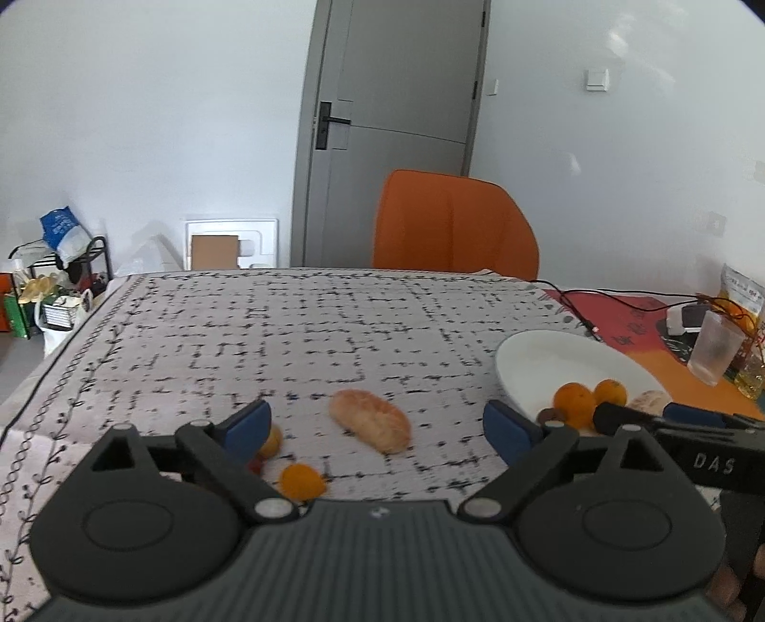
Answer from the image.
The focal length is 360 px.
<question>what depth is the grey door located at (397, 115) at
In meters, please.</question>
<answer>1.520 m</answer>
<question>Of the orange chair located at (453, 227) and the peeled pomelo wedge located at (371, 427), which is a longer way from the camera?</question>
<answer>The orange chair</answer>
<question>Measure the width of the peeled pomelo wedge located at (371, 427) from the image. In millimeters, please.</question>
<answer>37 mm</answer>
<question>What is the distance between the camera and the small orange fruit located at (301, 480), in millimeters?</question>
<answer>194 mm</answer>
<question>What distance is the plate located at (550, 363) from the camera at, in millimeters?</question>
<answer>348 mm</answer>
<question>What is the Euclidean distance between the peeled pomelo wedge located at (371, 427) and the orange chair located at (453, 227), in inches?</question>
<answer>28.4 in</answer>
